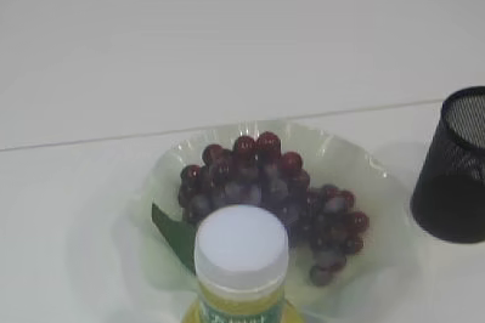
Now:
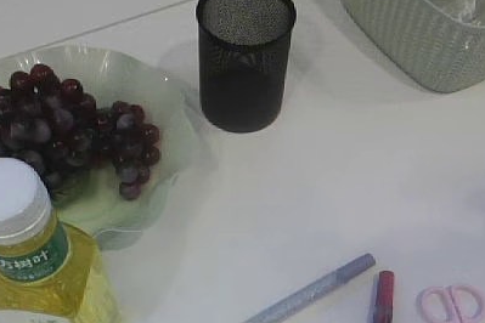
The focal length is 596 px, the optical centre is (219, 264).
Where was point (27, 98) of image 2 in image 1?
[247, 163]
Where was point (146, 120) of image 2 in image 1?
[355, 208]
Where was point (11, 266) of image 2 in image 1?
out of view
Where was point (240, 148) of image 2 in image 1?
[447, 258]
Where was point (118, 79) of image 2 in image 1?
[333, 163]
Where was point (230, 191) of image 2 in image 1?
[430, 301]
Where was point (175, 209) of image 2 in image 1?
[365, 307]
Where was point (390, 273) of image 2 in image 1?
out of view
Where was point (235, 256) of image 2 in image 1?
out of view
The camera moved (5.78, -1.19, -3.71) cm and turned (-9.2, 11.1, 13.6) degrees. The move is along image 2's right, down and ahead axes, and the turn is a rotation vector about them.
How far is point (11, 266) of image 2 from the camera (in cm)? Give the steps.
In image 1: out of view, so can't triangulate
Depth by eye: about 31.0 cm
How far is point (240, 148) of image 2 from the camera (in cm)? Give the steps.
In image 1: (447, 258)
Lens distortion: small
With the camera's turn undone = (447, 258) rotated by (9.2, -11.1, -13.6) degrees = (308, 126)
Parallax in x = 308 - 240 = 68 px
Pixels from centre = 308 - 219 = 89 px
Depth = (focal length * move right - pixels from centre * move ahead) / parallax = (596 * 5.78 - 89 * (-3.71)) / 68 = (3444.88 - (-330.19)) / 68 = 3775.07 / 68 = 55.5 cm
